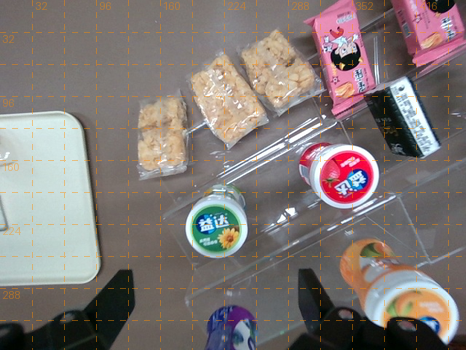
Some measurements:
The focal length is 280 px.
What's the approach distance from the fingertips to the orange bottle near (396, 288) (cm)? Around 3 centimetres forward.
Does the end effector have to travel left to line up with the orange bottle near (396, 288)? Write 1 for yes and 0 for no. 0
